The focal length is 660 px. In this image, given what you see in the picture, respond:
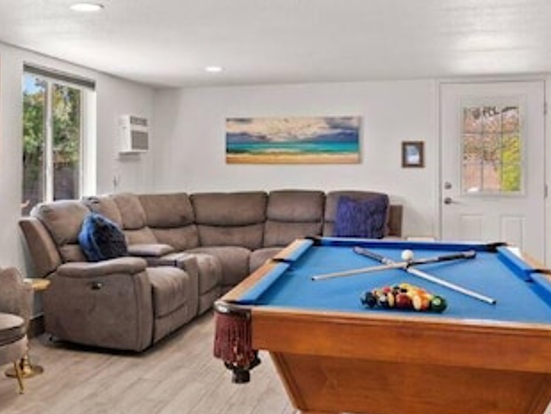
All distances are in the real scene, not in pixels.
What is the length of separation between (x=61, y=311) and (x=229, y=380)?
1372 millimetres

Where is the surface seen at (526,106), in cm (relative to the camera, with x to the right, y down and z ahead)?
(247, -101, 689)

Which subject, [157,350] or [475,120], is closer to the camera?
[157,350]

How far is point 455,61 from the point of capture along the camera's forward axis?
5.81m

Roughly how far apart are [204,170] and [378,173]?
76.4 inches

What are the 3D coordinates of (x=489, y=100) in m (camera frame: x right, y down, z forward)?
(2.13, -1.08, 6.94)

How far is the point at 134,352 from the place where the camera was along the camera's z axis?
15.0 ft

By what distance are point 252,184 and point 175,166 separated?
93cm

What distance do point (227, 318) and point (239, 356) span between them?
0.13 metres

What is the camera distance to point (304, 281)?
290 cm

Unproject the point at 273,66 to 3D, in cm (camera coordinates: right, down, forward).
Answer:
(-2, -127, 598)

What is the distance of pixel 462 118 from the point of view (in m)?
7.00

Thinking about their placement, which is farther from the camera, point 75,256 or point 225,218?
point 225,218

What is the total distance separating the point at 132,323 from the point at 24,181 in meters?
1.53

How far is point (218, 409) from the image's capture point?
3.59 meters

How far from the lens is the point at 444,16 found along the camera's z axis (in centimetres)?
403

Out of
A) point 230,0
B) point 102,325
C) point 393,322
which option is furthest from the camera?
point 102,325

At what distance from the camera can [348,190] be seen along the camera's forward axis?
7.21 meters

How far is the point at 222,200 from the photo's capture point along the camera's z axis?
22.8 ft

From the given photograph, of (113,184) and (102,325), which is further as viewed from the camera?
(113,184)

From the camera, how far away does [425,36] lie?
4.65 m

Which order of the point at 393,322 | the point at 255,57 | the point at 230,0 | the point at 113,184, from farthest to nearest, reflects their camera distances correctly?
the point at 113,184, the point at 255,57, the point at 230,0, the point at 393,322

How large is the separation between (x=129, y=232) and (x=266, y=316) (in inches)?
156
